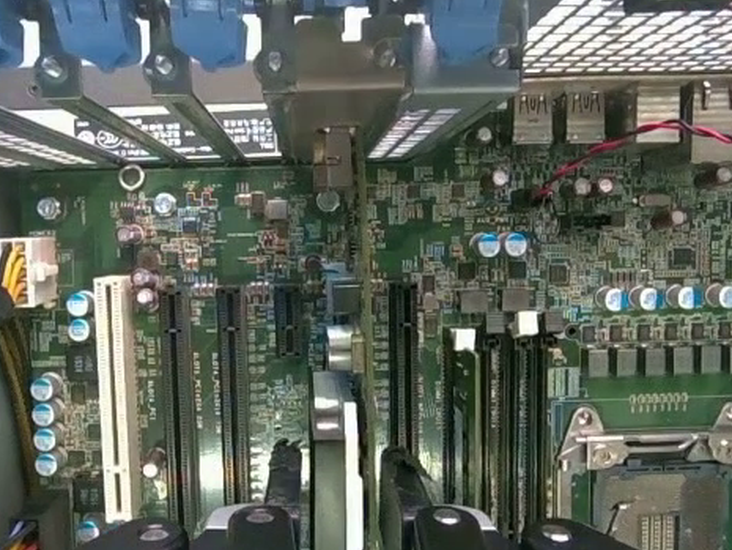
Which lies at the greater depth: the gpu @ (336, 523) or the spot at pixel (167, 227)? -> the spot at pixel (167, 227)
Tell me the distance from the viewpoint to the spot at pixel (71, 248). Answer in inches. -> 8.4 inches
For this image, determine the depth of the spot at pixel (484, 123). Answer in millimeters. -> 219 millimeters
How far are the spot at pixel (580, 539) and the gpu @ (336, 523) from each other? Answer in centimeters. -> 6.4 centimeters
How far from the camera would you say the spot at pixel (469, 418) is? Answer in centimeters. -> 20.8 centimeters
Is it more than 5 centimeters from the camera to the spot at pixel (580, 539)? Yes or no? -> yes
